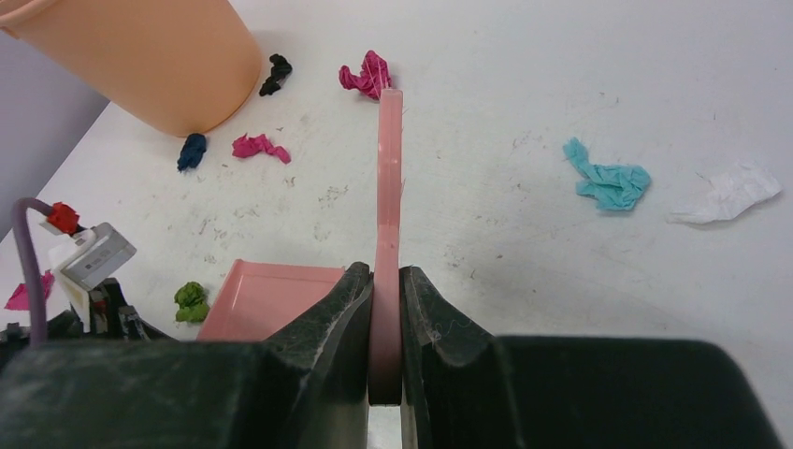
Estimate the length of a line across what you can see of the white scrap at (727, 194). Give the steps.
Physical size ≈ 7.7 cm
Opposite edges: (677, 222), (769, 172)
Size in the image = sqrt((769 - 677)^2 + (222 - 172)^2) = 105 px
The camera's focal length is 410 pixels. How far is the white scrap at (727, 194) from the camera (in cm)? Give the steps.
Distance from the camera = focal length * physical size / size in the image = 410 * 7.7 / 105 = 30.1 cm
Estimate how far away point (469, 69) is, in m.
0.479
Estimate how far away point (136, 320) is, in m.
0.301
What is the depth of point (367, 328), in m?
0.107
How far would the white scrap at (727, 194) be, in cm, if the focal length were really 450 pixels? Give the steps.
Distance from the camera = focal length * physical size / size in the image = 450 * 7.7 / 105 = 33.0 cm
